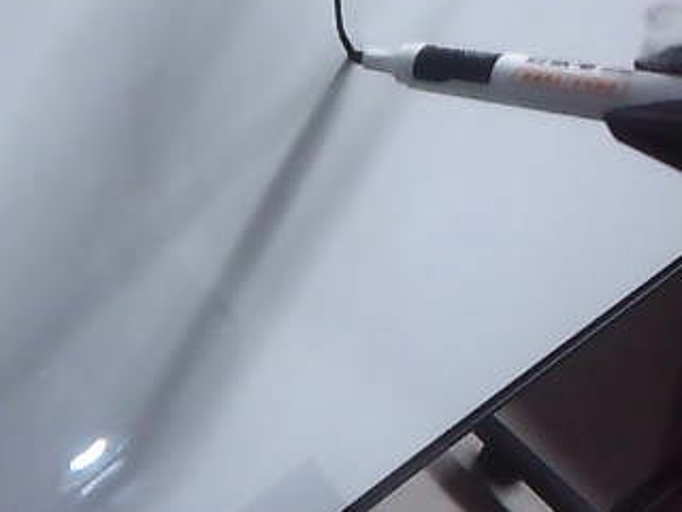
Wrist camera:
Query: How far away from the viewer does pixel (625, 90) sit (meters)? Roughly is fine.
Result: 0.26 m
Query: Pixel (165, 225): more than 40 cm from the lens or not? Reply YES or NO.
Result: NO
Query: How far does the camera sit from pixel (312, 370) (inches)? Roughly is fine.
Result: 17 in
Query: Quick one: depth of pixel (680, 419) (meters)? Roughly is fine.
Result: 0.85 m
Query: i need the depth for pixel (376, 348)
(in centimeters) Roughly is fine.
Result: 45 cm
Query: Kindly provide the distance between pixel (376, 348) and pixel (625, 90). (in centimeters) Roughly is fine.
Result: 22 cm
